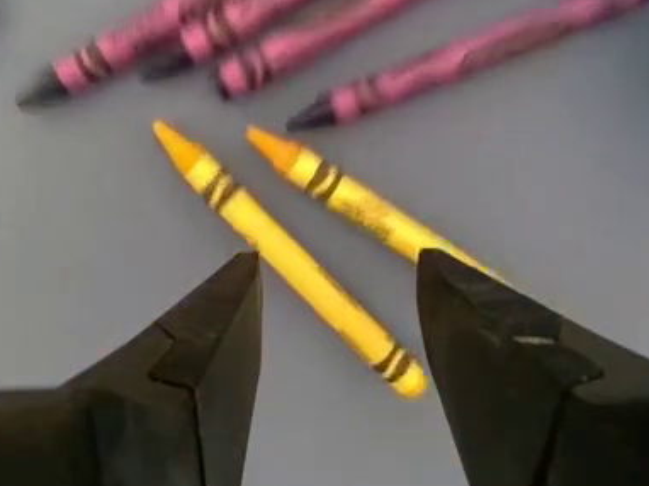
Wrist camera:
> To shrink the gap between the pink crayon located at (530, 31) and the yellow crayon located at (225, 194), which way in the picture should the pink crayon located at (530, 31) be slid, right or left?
left
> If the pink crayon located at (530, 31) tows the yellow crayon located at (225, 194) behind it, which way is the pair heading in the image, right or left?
right
